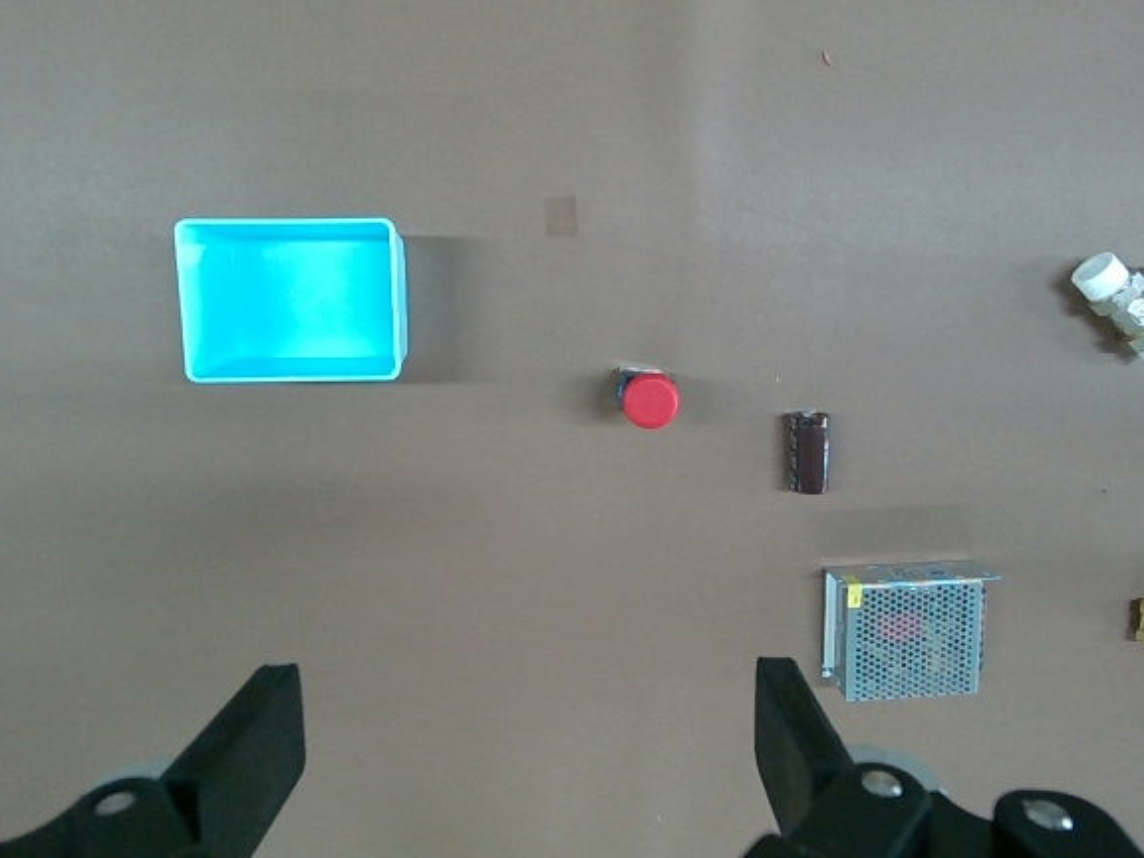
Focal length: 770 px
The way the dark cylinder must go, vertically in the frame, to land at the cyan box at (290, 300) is up.
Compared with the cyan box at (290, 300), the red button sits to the right in the photo.
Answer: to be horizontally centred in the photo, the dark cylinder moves left.
